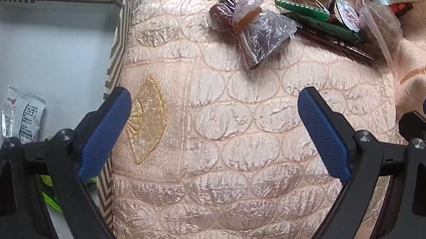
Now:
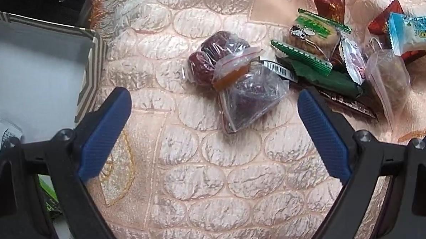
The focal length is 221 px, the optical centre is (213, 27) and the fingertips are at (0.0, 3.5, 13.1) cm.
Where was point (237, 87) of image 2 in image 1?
[255, 23]
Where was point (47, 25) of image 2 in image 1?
out of view
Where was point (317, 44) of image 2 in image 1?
out of view
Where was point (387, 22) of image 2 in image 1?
out of view
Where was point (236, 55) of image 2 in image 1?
out of view
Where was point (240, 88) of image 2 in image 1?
[257, 23]
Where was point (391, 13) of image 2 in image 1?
out of view
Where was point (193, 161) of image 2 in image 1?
[221, 99]
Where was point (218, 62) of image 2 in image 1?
[236, 6]
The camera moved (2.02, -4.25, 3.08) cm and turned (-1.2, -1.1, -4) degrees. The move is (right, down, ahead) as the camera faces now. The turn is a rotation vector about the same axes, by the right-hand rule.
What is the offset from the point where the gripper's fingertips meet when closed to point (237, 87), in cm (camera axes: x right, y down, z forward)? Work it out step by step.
In image 1: (255, 23)
Lens distortion: small
With the camera's turn undone = (255, 23) rotated by (1.2, 1.1, 4) degrees = (260, 21)
Parallax in y = 21 - 87 = -66 px
Pixels from centre = 21 - 27 = -6 px
Depth = (focal length * move down - pixels from centre * move ahead) / parallax = (221 * (-4.25) - (-6) * 3.08) / (-66) = (-939.25 - (-18.48)) / (-66) = -920.77 / (-66) = 14.0 cm
Right of the camera: about 1.6 cm
Down from the camera: about 3.9 cm
Offset = (right, down, depth) - fingertips = (1.6, 3.9, 14.0) - (0.0, 3.5, 13.1) = (1.6, 0.4, 0.9) cm
Is that point where the fingertips would close? maybe
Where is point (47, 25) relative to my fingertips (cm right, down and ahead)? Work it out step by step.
In image 1: out of view, so can't triangulate
Depth: about 16.3 cm
Right of the camera: about -15.5 cm
Down from the camera: about -0.1 cm
Offset = (right, down, depth) - fingertips = (-15.5, -0.1, 16.3) - (0.0, 3.5, 13.1) = (-15.5, -3.6, 3.2) cm
Is that point where the fingertips would close? no
